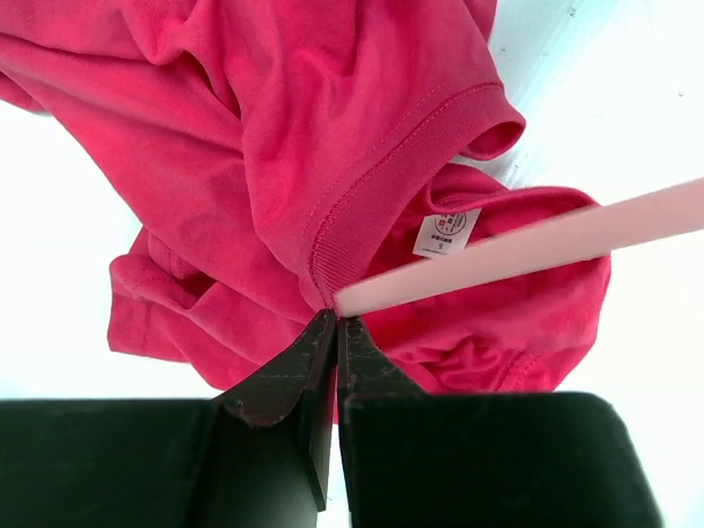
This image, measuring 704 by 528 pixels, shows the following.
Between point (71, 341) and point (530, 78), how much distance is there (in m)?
0.293

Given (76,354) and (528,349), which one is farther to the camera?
(76,354)

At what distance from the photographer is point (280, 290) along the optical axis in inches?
8.01

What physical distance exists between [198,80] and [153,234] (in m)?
0.074

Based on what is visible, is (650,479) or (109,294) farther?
(109,294)

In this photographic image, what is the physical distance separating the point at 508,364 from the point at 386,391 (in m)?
0.146

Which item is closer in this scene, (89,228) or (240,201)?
(240,201)

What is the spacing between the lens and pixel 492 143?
0.620ft

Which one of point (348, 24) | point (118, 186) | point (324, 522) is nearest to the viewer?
point (348, 24)

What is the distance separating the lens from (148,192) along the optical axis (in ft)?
0.684

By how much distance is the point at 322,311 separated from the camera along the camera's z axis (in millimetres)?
144

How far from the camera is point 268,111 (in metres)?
0.180

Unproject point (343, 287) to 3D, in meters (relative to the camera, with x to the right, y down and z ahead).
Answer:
(-0.003, 0.008, 0.153)

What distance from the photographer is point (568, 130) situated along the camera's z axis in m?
0.216

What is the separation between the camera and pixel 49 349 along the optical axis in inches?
10.54

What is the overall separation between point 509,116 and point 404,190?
5.1 centimetres

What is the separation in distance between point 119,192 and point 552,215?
0.668 ft

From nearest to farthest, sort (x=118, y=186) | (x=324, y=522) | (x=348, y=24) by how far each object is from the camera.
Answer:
(x=348, y=24)
(x=118, y=186)
(x=324, y=522)

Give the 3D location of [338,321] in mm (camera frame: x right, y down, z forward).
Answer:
(-4, 18, 141)

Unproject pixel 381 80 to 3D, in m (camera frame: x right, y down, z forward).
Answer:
(0.011, -0.071, 0.174)

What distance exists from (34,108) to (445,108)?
0.234 metres

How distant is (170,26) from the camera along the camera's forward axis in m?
0.192

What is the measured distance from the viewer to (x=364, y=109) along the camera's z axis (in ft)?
0.565
